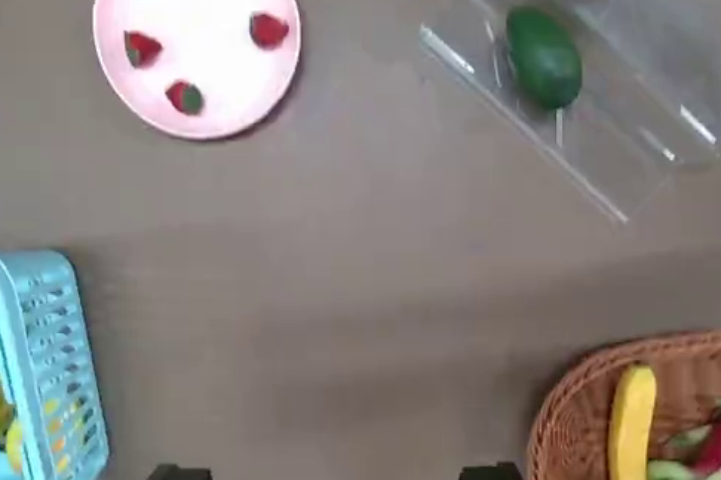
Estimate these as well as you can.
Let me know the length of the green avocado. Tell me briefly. Looks like 89 mm.
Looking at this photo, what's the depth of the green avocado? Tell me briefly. Maybe 498 mm.
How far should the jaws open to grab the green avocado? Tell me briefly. It's about 55 mm across.
